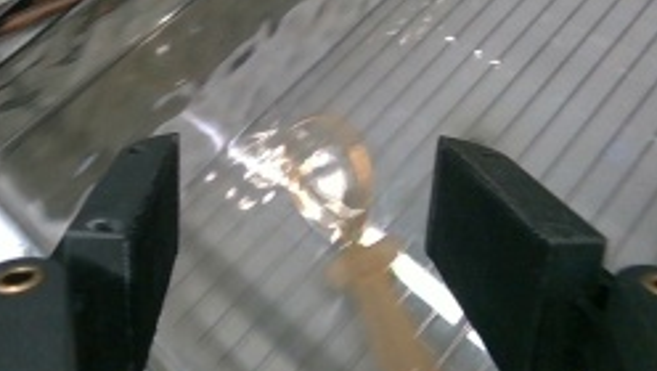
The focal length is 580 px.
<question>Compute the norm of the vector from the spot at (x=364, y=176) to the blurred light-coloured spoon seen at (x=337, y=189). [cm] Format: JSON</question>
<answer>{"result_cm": 1.1}</answer>
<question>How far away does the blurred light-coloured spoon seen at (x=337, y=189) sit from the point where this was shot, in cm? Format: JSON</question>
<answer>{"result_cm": 21.8}</answer>
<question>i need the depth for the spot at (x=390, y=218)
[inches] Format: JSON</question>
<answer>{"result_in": 8.3}</answer>
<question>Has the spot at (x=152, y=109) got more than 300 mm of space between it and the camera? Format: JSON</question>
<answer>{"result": false}</answer>
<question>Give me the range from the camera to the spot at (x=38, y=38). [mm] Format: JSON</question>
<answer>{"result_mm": 164}</answer>
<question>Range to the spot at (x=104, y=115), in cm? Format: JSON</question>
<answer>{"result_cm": 17.5}</answer>
